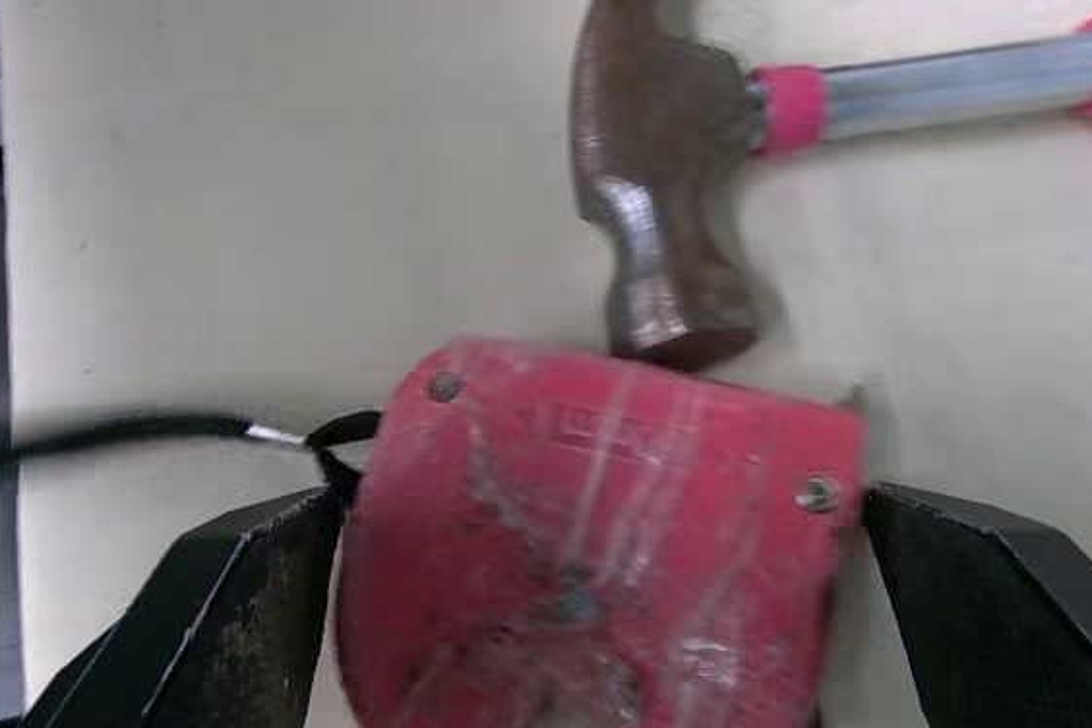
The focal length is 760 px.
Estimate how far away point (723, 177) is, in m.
0.109
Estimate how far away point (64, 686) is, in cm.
5.9
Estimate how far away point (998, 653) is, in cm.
7.2
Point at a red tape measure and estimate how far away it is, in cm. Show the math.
Location: (585, 641)
Opposite edges: (343, 554), (824, 659)
Apparent size = √((824 − 343)² + (659 − 554)²) = 492 px
Actual size ≈ 5.7 cm
Depth = focal length × actual size ÷ apparent size = 760 × 5.7 ÷ 492 = 8.8 cm
